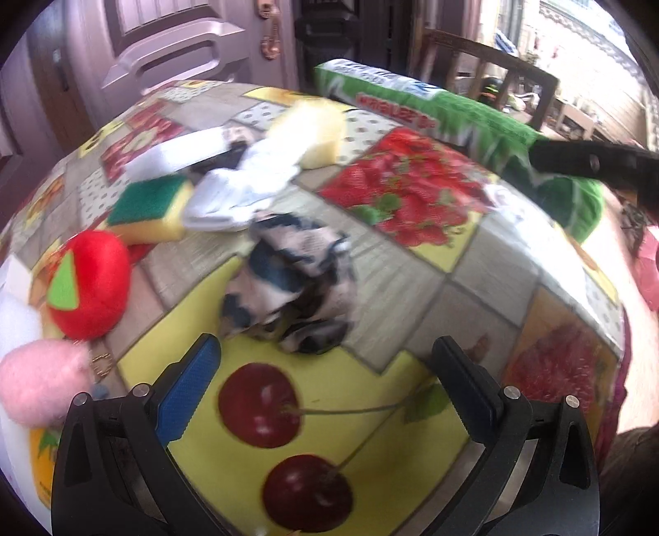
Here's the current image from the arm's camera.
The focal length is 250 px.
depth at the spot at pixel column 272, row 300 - 95 mm.
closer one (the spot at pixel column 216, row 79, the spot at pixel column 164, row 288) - The spot at pixel column 164, row 288.
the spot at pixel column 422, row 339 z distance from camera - 114 mm.
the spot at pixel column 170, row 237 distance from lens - 146 mm.
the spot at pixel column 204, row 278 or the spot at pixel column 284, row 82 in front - The spot at pixel column 204, row 278.
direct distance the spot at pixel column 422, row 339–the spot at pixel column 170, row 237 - 164 mm.
